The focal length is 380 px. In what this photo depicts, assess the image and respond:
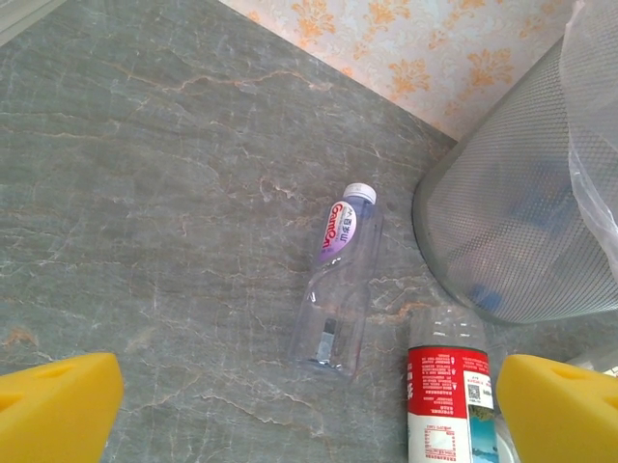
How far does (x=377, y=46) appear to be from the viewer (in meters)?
0.472

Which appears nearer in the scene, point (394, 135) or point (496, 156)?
point (496, 156)

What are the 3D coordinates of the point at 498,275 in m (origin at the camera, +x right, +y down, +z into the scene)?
(0.179, 0.040, 0.348)

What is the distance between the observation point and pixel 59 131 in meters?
0.331

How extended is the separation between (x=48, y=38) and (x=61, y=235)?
214mm

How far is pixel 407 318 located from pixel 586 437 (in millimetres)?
315

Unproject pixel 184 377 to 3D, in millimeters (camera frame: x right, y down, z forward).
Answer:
(-89, 109, 283)

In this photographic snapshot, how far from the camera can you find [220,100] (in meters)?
0.408

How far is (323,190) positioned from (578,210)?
0.738ft

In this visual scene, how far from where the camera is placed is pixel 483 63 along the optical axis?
445mm

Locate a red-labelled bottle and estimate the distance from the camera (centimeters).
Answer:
(444, 395), 29.1 centimeters

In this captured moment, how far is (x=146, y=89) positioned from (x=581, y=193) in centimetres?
38.8

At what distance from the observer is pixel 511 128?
315 mm

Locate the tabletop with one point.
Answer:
[146, 193]

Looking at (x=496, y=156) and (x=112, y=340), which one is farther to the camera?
(x=496, y=156)

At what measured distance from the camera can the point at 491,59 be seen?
43.9cm

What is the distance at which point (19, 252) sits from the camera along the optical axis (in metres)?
0.280

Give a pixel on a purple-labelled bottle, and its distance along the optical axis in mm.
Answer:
(338, 280), 356 mm

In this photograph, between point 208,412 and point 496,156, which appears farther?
point 496,156

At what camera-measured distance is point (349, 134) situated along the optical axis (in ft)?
1.494
